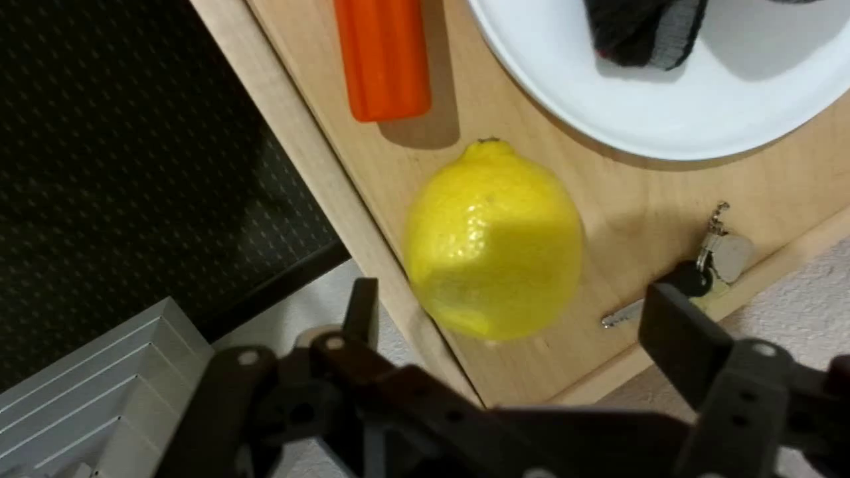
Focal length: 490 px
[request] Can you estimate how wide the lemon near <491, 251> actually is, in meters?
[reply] 0.067m
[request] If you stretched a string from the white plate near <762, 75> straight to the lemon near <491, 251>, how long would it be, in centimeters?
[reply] 17.9cm
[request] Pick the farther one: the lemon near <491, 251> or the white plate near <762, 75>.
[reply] The white plate
